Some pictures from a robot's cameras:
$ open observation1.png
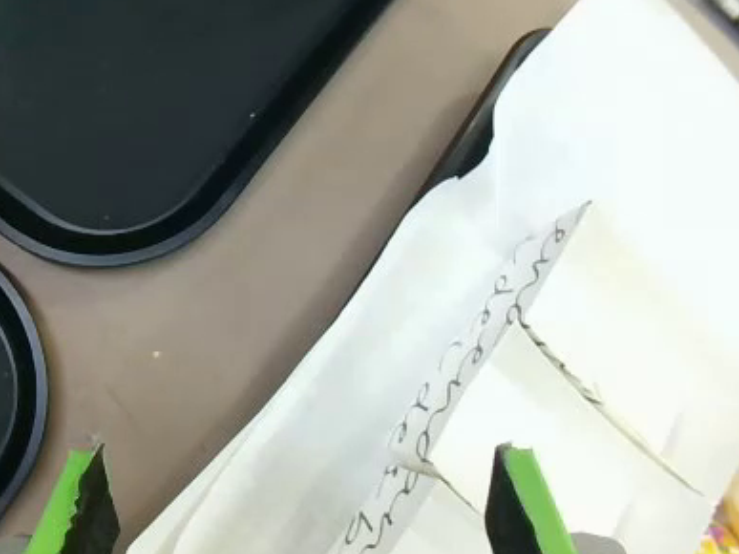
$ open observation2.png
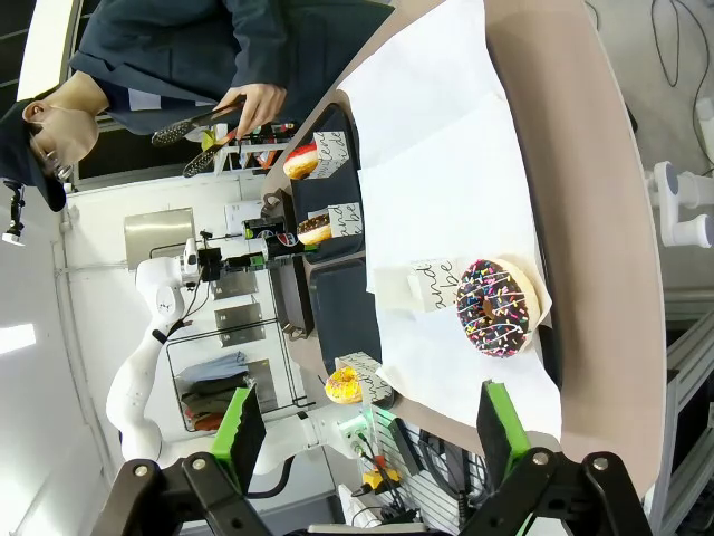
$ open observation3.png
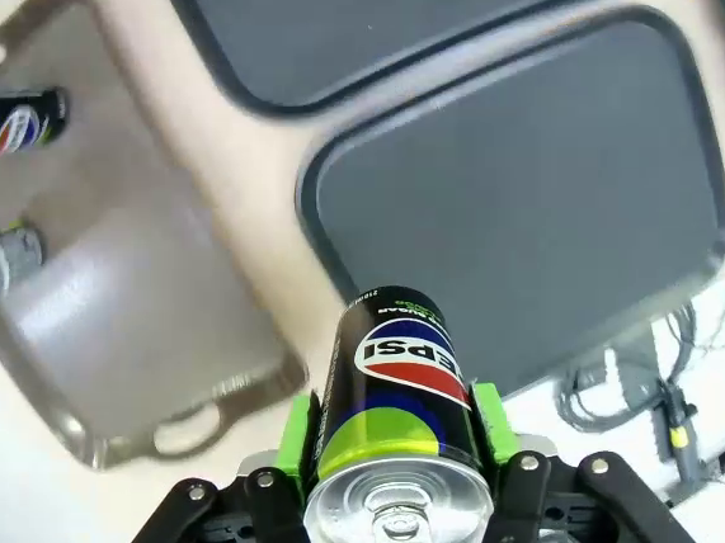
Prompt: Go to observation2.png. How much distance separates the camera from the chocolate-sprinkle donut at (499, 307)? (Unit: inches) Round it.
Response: 14

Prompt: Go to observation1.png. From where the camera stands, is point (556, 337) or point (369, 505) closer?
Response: point (369, 505)

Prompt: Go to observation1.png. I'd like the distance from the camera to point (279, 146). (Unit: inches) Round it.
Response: 10

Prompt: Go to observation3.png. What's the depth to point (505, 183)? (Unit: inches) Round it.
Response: 13

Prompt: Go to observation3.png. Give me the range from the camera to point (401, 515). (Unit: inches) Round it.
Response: 4

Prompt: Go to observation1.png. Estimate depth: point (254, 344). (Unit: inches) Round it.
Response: 10

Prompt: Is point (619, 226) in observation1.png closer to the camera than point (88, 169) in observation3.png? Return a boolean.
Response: true

